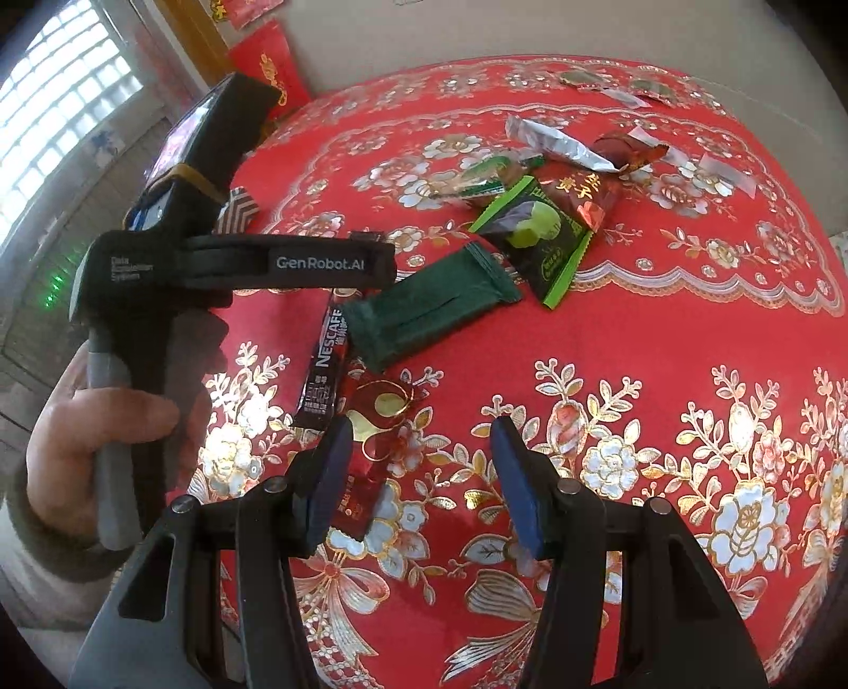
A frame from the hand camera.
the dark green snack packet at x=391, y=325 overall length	10 cm
